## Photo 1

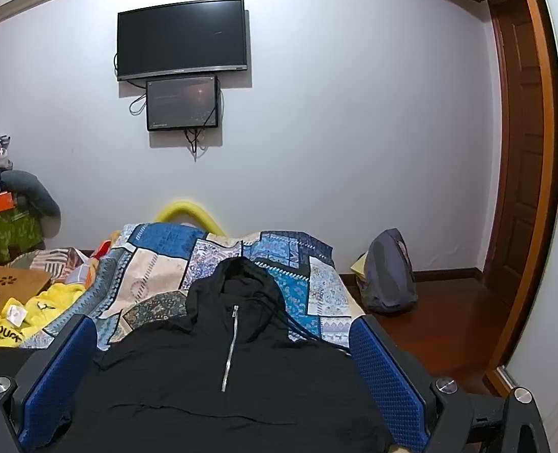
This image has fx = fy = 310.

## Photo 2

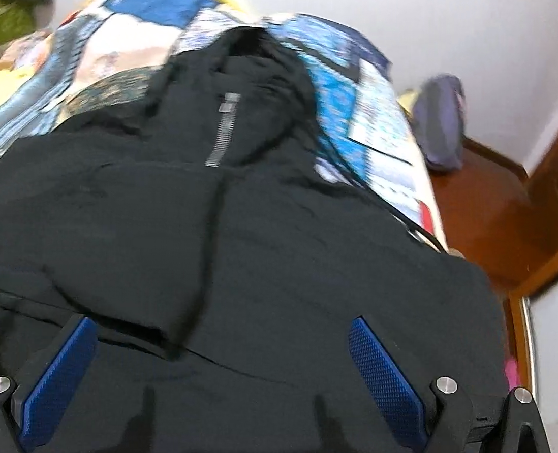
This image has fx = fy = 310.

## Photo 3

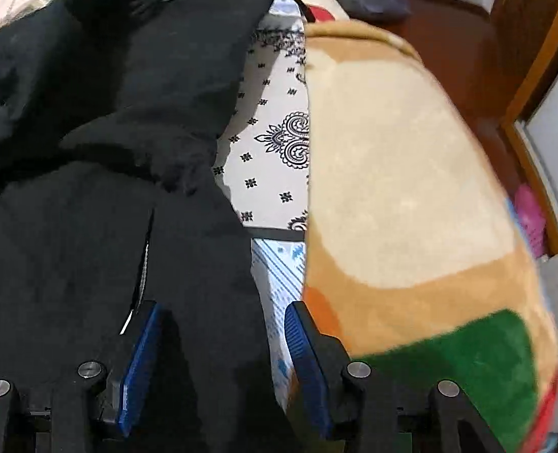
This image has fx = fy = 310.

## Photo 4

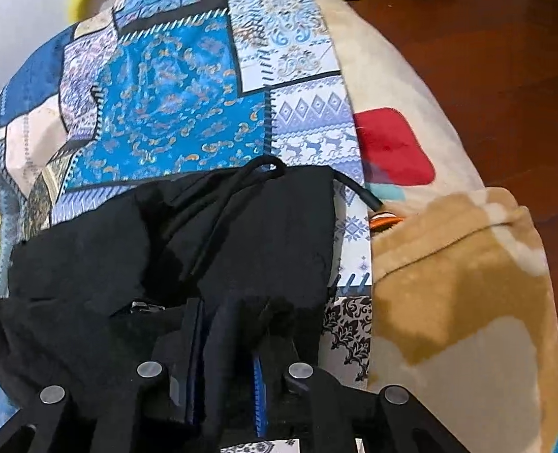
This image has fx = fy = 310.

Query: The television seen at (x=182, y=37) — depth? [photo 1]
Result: 1.40 meters
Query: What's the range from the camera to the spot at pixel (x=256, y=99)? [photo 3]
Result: 0.19 meters
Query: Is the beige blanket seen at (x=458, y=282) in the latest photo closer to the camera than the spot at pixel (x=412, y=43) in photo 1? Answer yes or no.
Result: yes
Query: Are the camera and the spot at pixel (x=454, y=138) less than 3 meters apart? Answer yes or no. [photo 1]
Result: yes
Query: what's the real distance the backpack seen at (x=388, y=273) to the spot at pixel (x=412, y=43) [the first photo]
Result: 1.40 meters
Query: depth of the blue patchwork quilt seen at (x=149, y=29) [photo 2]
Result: 0.51 meters
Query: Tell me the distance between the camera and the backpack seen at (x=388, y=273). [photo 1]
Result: 1.68 meters
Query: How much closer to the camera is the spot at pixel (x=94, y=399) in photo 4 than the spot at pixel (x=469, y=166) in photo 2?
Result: 1.43 meters
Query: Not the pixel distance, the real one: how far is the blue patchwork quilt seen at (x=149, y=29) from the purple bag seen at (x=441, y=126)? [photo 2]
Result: 1.26 meters
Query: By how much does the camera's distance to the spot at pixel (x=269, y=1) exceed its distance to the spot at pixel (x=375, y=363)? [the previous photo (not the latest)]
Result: 0.10 meters
